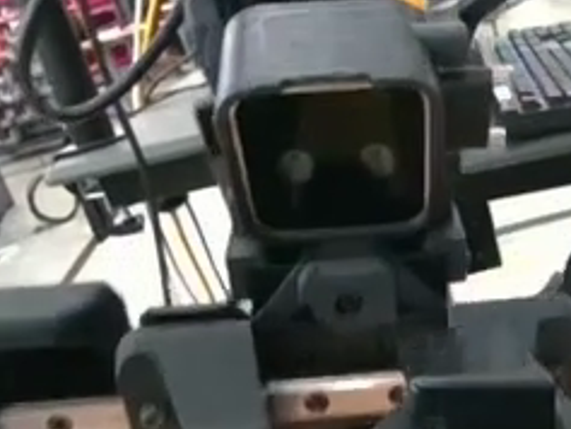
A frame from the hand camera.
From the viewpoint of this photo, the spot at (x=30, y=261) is 4.12 m away.
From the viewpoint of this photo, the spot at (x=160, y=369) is 0.16 m away.
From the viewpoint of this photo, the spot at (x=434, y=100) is 0.16 m away.
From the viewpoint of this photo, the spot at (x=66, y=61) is 0.90 m away.
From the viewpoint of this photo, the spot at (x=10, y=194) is 5.03 m away.
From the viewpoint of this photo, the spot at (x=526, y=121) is 0.76 m away.
